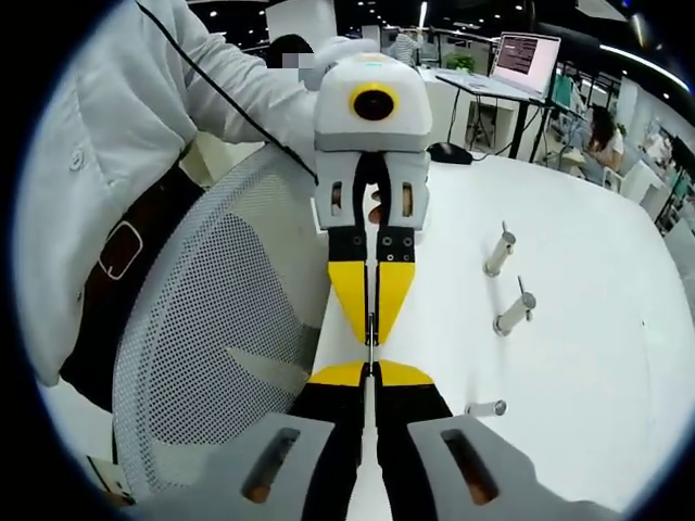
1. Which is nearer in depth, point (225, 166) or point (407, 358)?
point (407, 358)
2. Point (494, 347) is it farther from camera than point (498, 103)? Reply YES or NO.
NO
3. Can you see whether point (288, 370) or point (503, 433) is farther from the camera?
point (288, 370)
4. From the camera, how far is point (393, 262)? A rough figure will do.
124 millimetres
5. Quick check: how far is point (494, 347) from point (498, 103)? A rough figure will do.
2026 millimetres
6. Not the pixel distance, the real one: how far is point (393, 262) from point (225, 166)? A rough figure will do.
2413 millimetres
